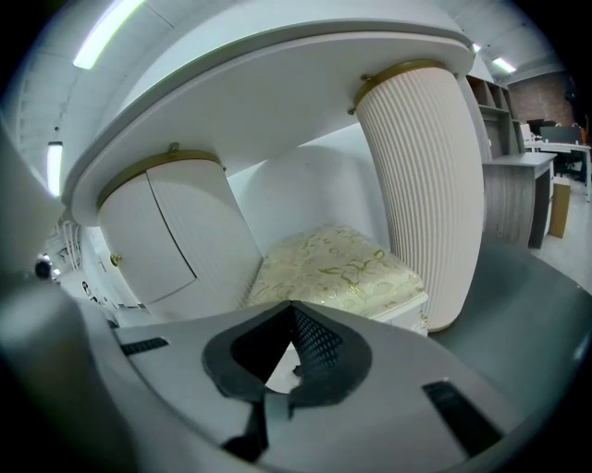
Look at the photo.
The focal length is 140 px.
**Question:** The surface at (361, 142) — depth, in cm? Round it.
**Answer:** The surface at (361, 142) sits about 41 cm away.

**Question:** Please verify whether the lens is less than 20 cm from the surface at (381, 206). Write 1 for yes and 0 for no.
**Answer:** 0

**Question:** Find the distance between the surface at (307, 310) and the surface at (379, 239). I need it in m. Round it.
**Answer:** Around 0.56 m, point to point.

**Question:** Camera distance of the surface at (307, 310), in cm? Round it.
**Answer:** Depth: 7 cm.

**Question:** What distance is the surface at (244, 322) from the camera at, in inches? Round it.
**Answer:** Maybe 2 in.

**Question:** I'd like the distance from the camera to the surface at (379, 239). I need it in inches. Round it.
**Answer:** Depth: 20 in.

